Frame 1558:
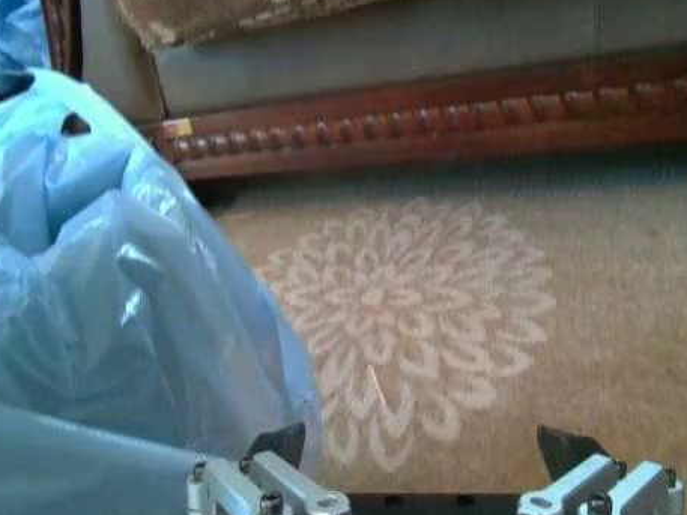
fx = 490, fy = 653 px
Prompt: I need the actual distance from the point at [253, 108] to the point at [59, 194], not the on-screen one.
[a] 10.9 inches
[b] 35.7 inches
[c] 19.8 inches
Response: [c] 19.8 inches

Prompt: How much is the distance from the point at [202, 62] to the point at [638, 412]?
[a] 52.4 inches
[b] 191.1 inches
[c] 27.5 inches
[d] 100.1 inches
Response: [c] 27.5 inches

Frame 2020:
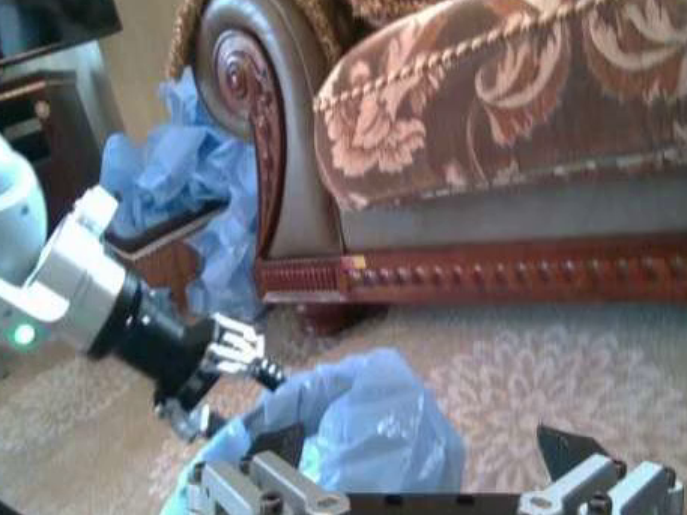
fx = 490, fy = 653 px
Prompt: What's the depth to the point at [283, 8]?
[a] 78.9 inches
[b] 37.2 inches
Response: [b] 37.2 inches

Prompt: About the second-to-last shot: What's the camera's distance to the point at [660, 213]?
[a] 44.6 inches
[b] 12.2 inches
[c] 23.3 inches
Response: [c] 23.3 inches

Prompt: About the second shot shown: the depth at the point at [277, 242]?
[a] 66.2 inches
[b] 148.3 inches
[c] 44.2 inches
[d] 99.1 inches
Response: [c] 44.2 inches

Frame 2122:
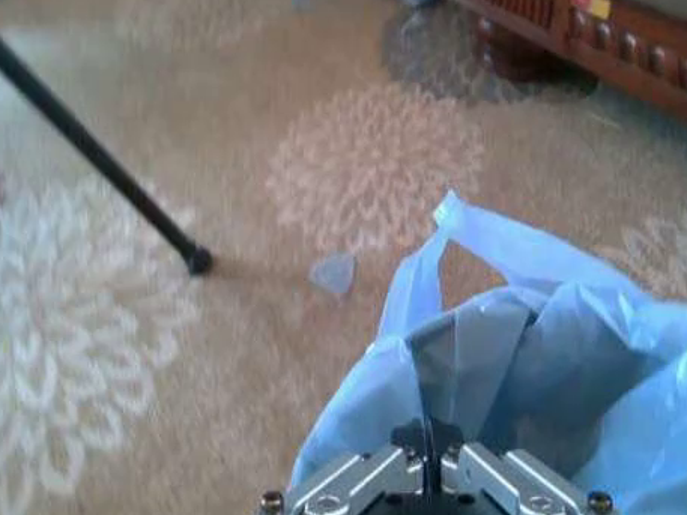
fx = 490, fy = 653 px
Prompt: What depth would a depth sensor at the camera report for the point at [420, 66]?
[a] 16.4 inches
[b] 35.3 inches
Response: [b] 35.3 inches

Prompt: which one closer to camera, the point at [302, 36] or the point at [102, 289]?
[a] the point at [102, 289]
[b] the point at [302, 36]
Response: [a] the point at [102, 289]

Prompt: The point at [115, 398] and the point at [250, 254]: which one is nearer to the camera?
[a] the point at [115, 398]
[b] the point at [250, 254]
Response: [a] the point at [115, 398]

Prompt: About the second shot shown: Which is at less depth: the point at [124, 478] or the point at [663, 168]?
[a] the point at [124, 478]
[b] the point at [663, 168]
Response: [b] the point at [663, 168]

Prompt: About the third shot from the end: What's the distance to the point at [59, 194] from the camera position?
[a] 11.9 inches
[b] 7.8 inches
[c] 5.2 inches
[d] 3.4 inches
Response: [a] 11.9 inches

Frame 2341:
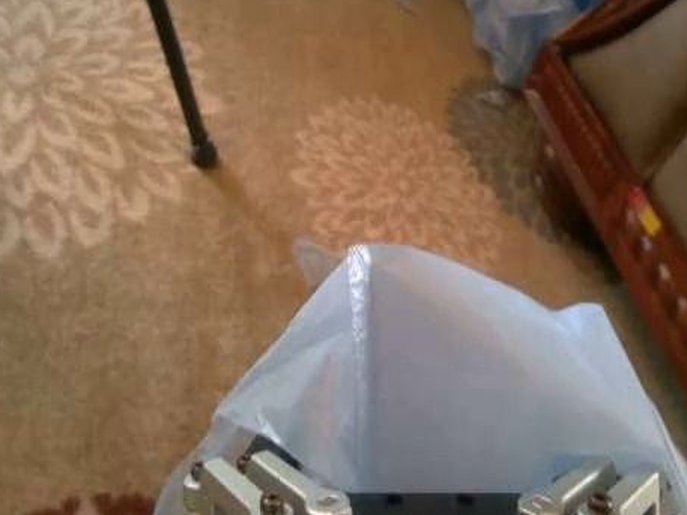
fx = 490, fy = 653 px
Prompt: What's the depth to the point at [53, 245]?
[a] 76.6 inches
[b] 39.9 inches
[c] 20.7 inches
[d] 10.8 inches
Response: [c] 20.7 inches

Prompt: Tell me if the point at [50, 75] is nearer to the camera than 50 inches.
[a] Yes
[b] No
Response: [a] Yes

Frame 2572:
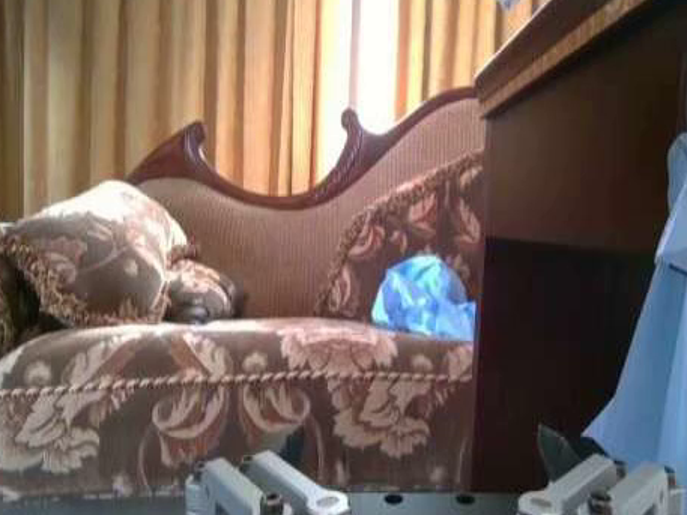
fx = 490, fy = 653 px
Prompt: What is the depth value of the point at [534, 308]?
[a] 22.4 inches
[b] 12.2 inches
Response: [a] 22.4 inches

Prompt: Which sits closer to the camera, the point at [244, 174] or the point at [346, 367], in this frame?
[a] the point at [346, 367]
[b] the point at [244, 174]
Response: [a] the point at [346, 367]

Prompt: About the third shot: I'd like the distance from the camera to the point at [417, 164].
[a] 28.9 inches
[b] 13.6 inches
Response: [a] 28.9 inches

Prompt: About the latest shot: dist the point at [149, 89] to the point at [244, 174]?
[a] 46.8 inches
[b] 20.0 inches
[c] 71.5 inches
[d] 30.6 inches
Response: [b] 20.0 inches

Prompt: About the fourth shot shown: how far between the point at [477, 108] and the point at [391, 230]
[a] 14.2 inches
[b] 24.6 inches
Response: [a] 14.2 inches

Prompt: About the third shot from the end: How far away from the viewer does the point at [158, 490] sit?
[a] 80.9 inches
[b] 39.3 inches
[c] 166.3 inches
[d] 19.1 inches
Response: [d] 19.1 inches

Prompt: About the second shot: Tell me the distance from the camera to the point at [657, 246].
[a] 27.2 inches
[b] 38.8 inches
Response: [a] 27.2 inches

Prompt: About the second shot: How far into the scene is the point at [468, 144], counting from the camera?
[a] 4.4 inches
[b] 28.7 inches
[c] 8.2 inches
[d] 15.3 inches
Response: [b] 28.7 inches

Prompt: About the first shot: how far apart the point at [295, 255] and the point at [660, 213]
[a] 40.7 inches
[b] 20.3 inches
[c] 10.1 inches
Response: [b] 20.3 inches

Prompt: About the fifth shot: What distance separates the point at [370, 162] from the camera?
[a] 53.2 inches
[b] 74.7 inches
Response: [b] 74.7 inches

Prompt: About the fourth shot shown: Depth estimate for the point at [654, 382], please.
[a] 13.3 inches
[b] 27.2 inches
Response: [b] 27.2 inches

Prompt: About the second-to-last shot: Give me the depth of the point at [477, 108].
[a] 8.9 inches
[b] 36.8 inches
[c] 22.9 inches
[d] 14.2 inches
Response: [b] 36.8 inches

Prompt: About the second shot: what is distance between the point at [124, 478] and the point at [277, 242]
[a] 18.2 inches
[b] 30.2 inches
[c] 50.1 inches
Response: [a] 18.2 inches

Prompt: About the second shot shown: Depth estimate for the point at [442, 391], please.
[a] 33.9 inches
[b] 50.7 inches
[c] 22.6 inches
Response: [a] 33.9 inches

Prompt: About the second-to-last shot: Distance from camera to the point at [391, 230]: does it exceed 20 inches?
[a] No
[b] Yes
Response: [b] Yes

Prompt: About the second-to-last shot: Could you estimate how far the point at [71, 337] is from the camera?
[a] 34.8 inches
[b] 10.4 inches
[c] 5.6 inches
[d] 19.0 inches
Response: [d] 19.0 inches

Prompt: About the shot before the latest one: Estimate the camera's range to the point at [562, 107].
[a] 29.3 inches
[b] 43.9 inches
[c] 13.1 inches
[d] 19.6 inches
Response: [a] 29.3 inches

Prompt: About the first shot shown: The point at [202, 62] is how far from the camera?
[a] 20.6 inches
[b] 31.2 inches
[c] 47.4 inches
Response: [b] 31.2 inches

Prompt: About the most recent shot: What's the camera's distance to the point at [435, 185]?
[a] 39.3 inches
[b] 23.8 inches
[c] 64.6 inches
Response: [c] 64.6 inches

